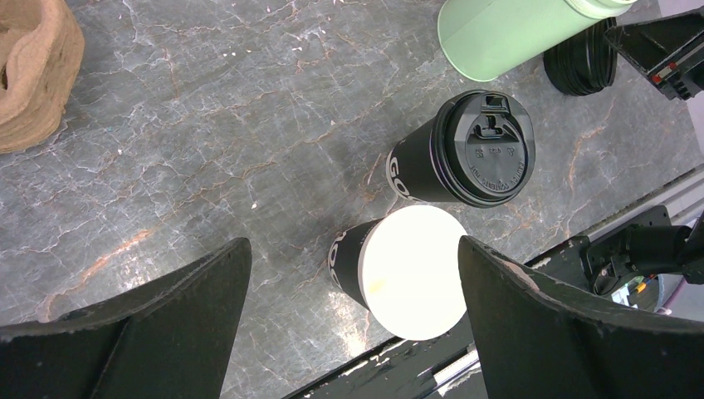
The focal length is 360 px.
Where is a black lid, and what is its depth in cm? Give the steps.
Pixel: (490, 145)
Edges: (481, 93), (498, 203)
Size in pixels = √((498 − 481)² + (203 − 93)²) = 111 px
Physical size ≈ 8.1 cm
Distance from the camera = focal length × physical size ÷ size in pixels = 360 × 8.1 ÷ 111 = 26.3 cm
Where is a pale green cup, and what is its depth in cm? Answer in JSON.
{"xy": [495, 32], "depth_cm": 34.2}
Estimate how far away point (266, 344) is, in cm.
29.8
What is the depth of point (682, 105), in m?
0.594
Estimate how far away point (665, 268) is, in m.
0.441
